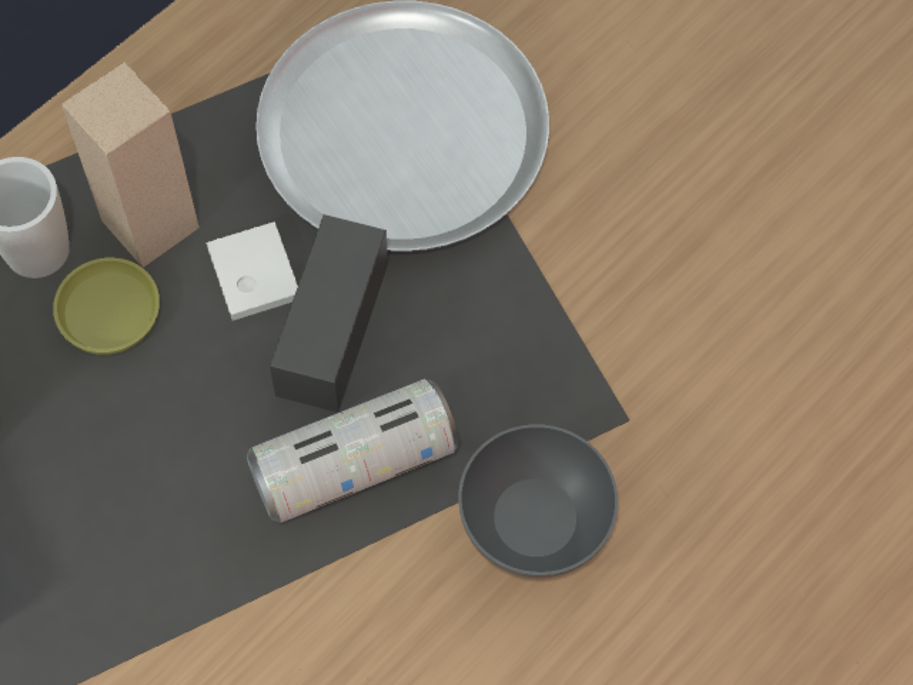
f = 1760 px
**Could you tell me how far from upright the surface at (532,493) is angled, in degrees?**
90°.

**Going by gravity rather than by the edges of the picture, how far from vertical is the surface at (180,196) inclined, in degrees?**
0°.

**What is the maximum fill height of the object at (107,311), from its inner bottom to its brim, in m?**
0.010 meters.

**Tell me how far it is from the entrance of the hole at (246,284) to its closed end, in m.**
0.004 meters.

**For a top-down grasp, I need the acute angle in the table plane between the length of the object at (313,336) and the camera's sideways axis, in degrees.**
74°.

